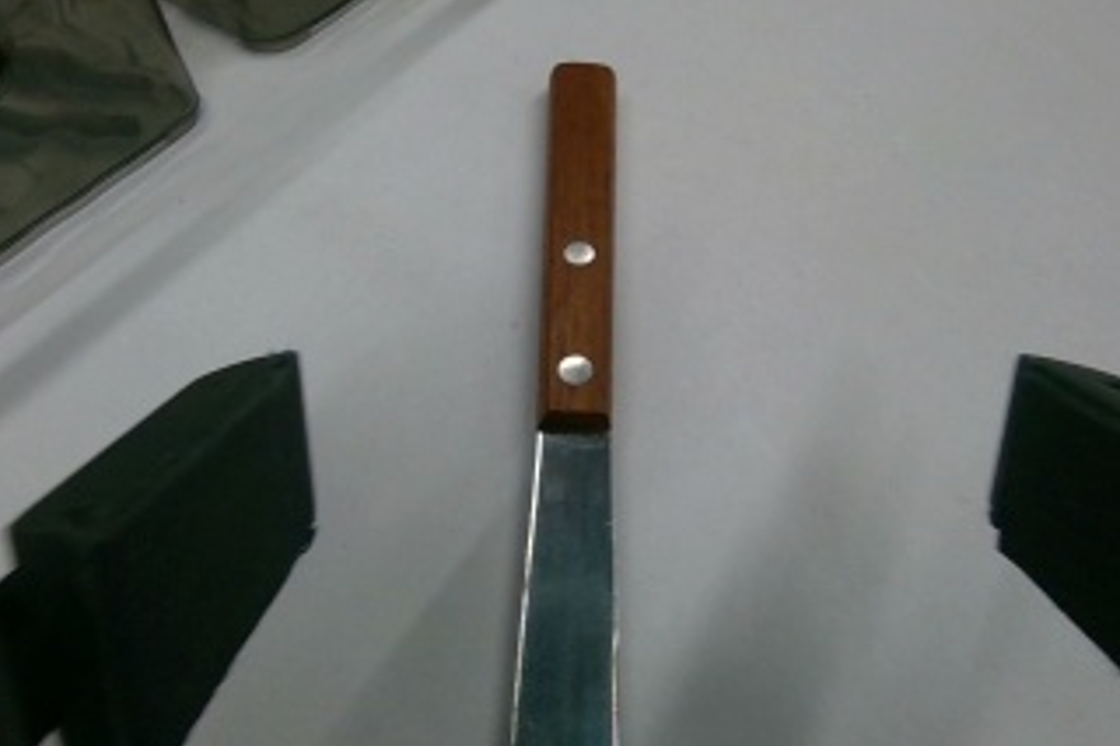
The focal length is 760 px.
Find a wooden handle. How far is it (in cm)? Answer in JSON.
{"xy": [582, 89], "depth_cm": 17.8}
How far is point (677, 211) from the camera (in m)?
0.172
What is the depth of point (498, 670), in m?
0.116
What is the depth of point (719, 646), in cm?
12.0
